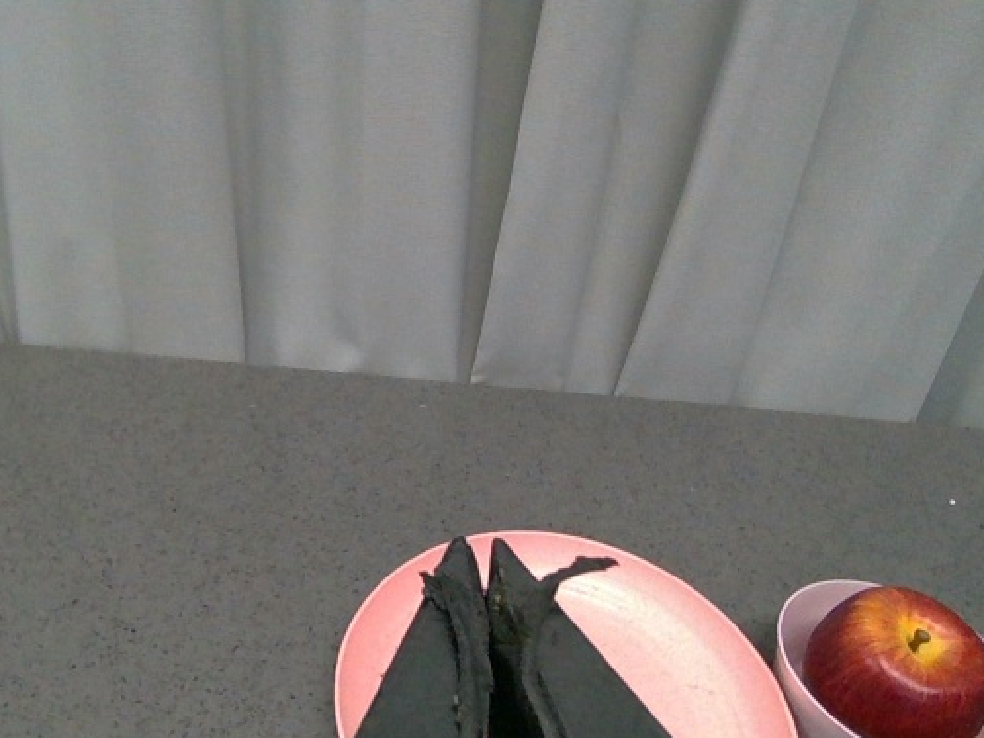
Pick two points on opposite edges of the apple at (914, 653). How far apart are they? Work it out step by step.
Actual size ≈ 7.8 cm
Edges: (860, 735), (945, 608)
Apparent size = √((945 - 860)² + (735 - 608)²) = 153 px
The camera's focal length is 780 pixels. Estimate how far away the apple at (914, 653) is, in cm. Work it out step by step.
Distance = focal length · actual size / apparent size = 780 · 7.8 / 153 = 39.8 cm
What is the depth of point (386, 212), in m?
0.609
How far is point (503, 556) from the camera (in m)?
0.108
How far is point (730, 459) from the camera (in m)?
0.622
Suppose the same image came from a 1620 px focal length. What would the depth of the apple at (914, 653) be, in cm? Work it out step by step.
Distance = focal length · actual size / apparent size = 1620 · 7.8 / 153 = 82.6 cm
